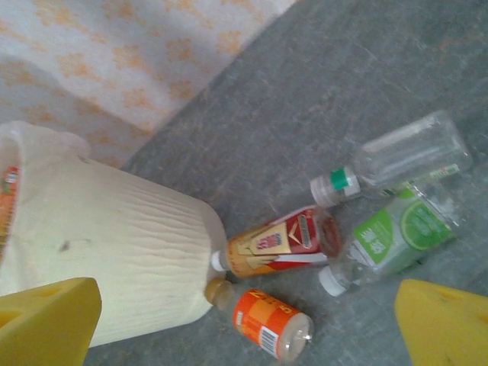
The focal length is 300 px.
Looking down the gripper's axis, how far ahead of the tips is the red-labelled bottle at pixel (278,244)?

Approximately 218 millimeters

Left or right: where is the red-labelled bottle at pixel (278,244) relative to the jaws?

Right

